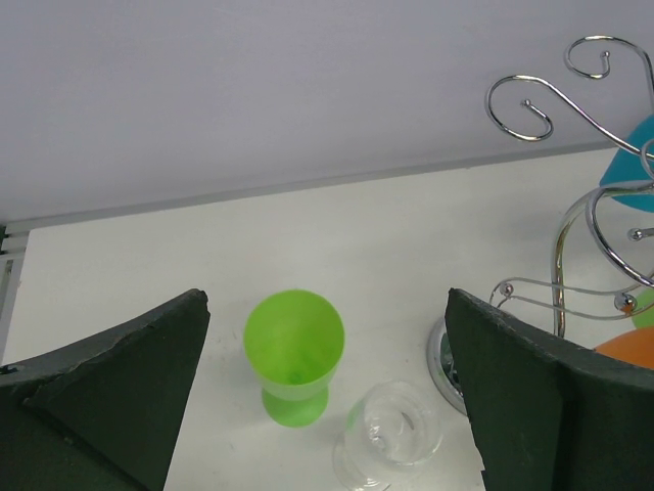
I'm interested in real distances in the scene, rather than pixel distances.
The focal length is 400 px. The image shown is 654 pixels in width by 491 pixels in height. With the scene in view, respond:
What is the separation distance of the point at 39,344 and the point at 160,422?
474 millimetres

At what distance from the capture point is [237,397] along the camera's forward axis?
450 millimetres

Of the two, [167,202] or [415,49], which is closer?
[415,49]

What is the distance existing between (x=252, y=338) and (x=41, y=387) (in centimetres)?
27.9

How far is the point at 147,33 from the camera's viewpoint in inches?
17.12

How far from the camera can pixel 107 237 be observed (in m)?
0.567

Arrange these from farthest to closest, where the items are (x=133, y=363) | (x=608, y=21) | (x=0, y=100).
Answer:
(x=608, y=21), (x=0, y=100), (x=133, y=363)

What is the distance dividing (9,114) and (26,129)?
0.023 m

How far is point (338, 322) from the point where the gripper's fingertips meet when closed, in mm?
192

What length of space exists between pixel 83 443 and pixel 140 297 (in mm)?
483

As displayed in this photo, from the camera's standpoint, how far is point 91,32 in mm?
420

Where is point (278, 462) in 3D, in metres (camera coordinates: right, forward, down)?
(-0.051, 0.415, 0.222)

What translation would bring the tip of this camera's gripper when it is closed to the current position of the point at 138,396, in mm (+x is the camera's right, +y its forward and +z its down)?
(-46, -54, 17)

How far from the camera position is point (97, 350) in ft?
0.285

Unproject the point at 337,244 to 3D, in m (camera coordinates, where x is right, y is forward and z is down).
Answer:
(0.015, 0.586, -0.007)

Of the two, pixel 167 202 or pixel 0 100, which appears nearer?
pixel 0 100

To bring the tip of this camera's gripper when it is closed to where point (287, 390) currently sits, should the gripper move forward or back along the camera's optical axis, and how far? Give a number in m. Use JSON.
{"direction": "forward", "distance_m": 0.157}

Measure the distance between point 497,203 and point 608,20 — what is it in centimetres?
29.7

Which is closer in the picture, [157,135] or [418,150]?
[157,135]

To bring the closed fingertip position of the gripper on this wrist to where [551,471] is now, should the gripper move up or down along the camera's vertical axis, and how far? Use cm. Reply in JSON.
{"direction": "down", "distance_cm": 2.6}

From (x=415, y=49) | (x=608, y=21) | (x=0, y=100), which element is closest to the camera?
(x=0, y=100)

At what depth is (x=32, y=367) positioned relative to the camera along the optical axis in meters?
0.076

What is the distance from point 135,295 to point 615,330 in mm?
639

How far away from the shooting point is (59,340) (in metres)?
0.475

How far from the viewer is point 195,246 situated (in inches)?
22.39

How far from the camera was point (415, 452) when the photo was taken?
0.268 m

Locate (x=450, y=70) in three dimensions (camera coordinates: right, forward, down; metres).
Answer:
(0.177, 0.574, -0.259)
